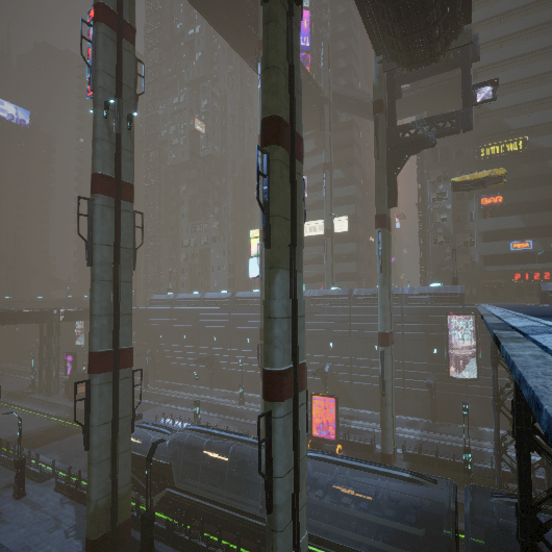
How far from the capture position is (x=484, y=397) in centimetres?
3144

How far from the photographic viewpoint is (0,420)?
40666mm

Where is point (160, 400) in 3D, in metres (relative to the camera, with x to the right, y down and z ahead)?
(-14.86, 16.22, 43.45)

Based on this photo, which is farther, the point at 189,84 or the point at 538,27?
the point at 189,84

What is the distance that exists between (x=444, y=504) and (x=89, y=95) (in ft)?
105

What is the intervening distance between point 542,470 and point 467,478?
6.92 metres

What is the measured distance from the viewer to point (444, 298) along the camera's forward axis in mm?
34560

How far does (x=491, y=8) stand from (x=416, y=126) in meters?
32.0

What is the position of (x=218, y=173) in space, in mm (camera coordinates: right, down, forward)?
(-11564, -20700, 69008)

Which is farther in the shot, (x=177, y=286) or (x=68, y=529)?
(x=177, y=286)

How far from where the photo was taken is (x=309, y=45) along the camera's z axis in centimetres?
5775

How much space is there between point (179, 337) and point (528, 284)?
49640 millimetres

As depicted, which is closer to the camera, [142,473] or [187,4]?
[142,473]

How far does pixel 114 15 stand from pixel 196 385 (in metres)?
44.5

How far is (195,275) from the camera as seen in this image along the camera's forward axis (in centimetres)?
7386

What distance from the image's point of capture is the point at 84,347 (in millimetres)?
63373

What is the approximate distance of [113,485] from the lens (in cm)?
1696

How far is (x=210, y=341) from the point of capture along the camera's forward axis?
5008 centimetres

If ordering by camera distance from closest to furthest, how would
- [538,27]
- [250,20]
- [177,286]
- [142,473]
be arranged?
[142,473] < [250,20] < [538,27] < [177,286]

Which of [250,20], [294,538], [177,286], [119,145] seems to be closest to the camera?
[294,538]

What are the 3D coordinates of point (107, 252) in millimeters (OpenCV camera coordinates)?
(-8606, -1174, 17605)

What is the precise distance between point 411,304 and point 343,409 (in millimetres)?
14462

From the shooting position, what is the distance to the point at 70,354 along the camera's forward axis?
45991mm
